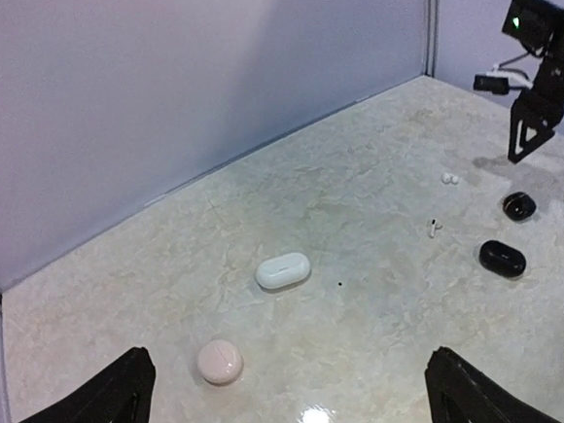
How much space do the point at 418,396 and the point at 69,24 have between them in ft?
2.032

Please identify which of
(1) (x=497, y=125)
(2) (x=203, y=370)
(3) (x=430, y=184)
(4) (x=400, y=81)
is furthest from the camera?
(4) (x=400, y=81)

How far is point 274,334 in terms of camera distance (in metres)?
0.354

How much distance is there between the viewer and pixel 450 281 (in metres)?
0.363

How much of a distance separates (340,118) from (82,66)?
0.501 meters

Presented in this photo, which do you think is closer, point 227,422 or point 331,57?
point 227,422

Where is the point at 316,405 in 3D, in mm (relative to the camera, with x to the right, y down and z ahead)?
(33, 192, 290)

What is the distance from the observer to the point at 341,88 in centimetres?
69.4

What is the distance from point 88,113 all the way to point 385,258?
0.473m

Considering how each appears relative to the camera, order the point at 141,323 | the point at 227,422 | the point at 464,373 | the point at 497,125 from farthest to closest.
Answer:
1. the point at 497,125
2. the point at 141,323
3. the point at 227,422
4. the point at 464,373

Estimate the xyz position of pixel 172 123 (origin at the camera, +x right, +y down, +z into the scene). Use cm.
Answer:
(-18.3, -14.7, 52.1)

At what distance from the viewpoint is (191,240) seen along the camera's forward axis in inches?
18.75

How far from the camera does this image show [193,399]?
0.307m

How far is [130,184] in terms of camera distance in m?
0.530

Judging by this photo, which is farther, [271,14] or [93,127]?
[271,14]

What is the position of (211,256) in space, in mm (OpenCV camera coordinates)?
(-98, 62, 450)

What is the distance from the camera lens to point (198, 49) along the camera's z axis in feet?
1.563

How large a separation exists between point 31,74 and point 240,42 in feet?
1.116

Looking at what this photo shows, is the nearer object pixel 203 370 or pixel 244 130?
pixel 203 370

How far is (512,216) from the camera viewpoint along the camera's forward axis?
406mm

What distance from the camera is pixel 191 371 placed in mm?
331

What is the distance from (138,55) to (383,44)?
1.820 ft

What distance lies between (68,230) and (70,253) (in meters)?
0.040
